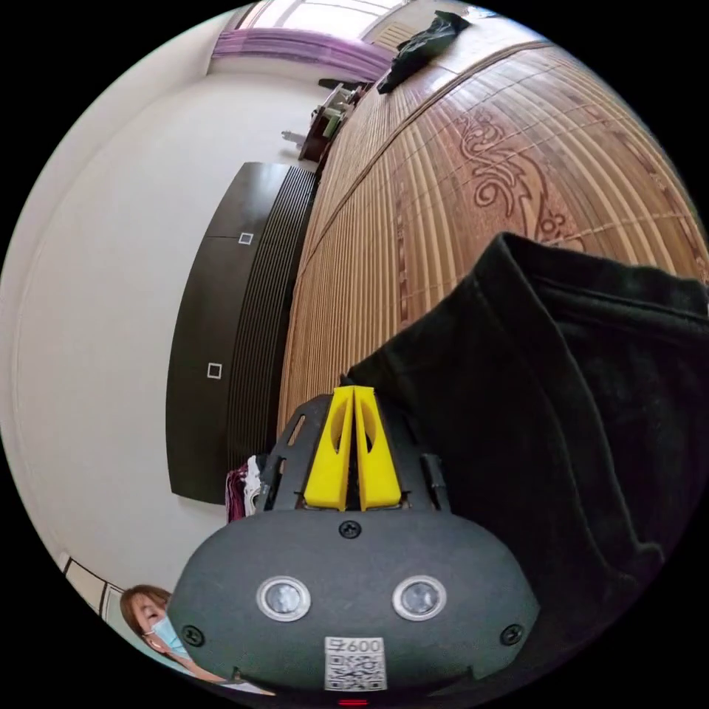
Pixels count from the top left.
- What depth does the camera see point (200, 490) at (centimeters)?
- Approximately 130.7 centimeters.
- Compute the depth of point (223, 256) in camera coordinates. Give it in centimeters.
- The camera is 143.3 centimeters from point (223, 256).
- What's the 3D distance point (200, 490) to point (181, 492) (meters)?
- Close to 0.196 meters.
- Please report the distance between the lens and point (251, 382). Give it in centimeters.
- Roughly 151.4 centimeters from the viewpoint.
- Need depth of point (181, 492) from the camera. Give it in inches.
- The depth is 48.2 inches.
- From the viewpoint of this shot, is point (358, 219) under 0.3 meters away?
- No.
